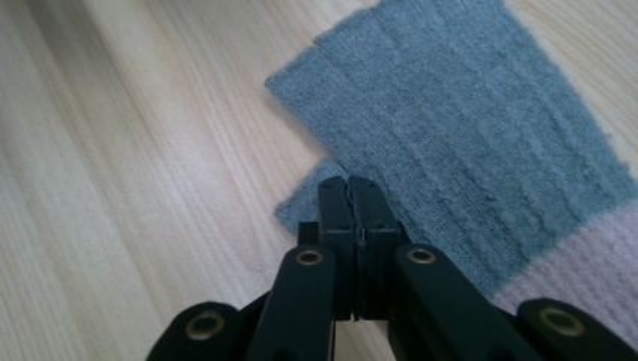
Please tell me the depth of the grey glove near column 467, row 136 as seen from the camera.
~119mm

Along the viewing direction, how far away is pixel column 355, row 328?
~110mm

Distance of pixel column 264, row 256 from the lens?
~116mm

Which has the larger distance to the camera, pixel column 318, row 265 or pixel column 388, row 158?
pixel column 388, row 158

How far off is pixel column 107, row 74 from whoever took this picture?
~134mm

